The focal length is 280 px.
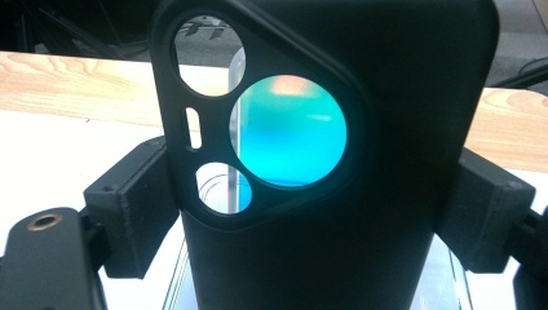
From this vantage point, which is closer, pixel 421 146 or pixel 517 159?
pixel 421 146

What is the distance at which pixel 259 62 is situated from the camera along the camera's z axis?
0.069 m

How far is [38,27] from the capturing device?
3.899 feet

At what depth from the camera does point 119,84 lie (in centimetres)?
30.6

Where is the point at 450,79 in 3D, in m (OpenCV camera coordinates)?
(0.042, -0.018, 0.066)

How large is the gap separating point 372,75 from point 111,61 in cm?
35.3

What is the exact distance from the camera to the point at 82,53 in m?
1.324

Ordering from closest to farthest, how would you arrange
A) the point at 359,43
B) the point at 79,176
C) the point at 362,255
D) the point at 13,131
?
1. the point at 359,43
2. the point at 362,255
3. the point at 79,176
4. the point at 13,131

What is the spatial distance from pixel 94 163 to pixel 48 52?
1.438 metres

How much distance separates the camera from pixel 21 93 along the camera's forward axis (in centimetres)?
30.9

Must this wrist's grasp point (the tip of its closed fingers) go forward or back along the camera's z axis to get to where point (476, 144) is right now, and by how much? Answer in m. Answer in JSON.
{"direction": "forward", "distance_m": 0.123}

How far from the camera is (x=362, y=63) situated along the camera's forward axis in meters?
0.066

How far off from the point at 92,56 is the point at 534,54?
2.104 metres

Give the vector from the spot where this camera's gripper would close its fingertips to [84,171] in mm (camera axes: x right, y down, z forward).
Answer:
(-157, 6, 107)

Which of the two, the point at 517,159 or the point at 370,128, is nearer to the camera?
the point at 370,128

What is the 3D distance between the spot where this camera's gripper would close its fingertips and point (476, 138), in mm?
208

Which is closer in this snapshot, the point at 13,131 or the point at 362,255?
the point at 362,255

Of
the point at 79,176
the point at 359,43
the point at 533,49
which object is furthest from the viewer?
the point at 533,49

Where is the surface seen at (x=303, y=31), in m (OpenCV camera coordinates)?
(0.007, -0.029, 0.065)

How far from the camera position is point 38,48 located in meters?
1.257

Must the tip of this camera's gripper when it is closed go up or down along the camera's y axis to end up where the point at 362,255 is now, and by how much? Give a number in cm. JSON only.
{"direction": "down", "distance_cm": 2.5}

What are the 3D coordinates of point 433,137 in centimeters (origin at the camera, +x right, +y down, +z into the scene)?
(4.1, -0.4, 7.2)

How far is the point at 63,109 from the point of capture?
291mm

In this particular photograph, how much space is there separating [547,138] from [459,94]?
0.246 m

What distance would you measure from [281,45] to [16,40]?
64.85 inches

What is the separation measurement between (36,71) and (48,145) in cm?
15.7

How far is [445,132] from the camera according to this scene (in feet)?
0.234
